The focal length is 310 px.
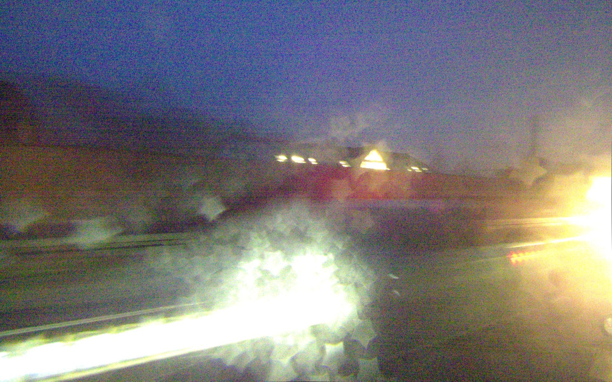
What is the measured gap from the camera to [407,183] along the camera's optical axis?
938cm

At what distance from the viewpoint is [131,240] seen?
4.90 meters

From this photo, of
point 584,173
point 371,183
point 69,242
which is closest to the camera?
point 69,242

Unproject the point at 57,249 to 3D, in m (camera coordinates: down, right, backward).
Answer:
(0.79, -3.71, -4.65)

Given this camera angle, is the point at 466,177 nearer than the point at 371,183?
No

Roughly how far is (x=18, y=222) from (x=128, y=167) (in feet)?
5.85

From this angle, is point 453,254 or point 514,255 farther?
point 514,255

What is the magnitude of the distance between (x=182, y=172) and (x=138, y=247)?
1.56 metres

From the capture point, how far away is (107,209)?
5593 millimetres

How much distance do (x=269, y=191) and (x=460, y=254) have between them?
483cm

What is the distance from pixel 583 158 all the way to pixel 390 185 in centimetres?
1140

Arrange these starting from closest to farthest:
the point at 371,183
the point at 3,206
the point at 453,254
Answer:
1. the point at 453,254
2. the point at 3,206
3. the point at 371,183

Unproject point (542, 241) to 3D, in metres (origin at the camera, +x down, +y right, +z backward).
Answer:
(0.55, 2.81, -3.76)

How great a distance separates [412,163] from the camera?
9.49 metres

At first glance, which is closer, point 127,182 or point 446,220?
point 446,220

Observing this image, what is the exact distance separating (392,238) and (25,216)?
226 inches

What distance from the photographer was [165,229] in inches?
238

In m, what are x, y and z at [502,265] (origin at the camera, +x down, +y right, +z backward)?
(0.71, 2.01, -3.24)

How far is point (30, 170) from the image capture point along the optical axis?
5052 mm

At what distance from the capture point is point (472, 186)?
11171 mm

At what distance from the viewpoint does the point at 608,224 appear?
15.5 meters

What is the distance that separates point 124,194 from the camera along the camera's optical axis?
5718 mm

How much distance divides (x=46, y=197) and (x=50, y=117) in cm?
125
